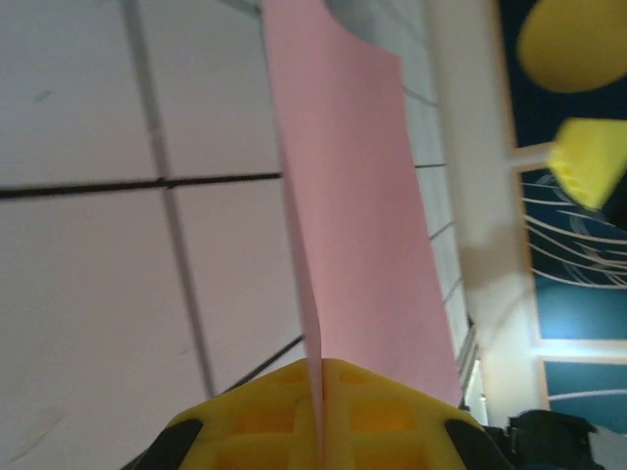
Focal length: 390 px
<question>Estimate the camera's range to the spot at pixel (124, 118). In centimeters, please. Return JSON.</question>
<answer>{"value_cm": 15.1}</answer>
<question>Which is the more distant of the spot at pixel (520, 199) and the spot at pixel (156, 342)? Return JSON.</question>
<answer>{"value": "spot at pixel (520, 199)"}</answer>
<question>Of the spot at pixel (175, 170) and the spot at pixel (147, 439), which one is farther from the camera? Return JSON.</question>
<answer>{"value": "spot at pixel (175, 170)"}</answer>
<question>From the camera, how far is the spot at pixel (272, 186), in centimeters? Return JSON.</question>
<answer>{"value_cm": 23.1}</answer>
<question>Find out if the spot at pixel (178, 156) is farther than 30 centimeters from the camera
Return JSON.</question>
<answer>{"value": false}</answer>
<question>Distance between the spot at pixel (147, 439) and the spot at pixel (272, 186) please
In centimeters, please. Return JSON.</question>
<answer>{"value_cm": 14.2}</answer>
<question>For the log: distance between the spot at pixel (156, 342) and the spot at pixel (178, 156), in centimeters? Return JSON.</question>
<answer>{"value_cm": 8.0}</answer>
